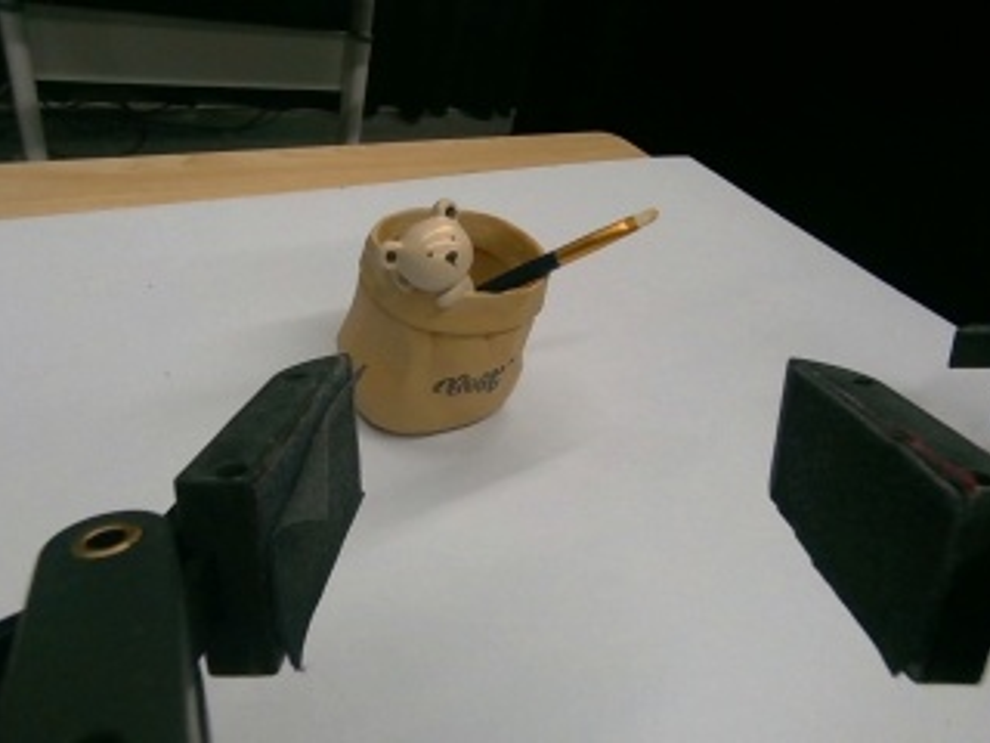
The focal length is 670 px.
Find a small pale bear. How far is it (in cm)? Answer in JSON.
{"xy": [431, 255], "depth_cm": 23.6}
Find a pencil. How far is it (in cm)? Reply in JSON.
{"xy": [598, 239], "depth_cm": 27.2}
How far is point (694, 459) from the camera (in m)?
0.340
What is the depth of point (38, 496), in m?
0.234
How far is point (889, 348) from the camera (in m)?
0.485
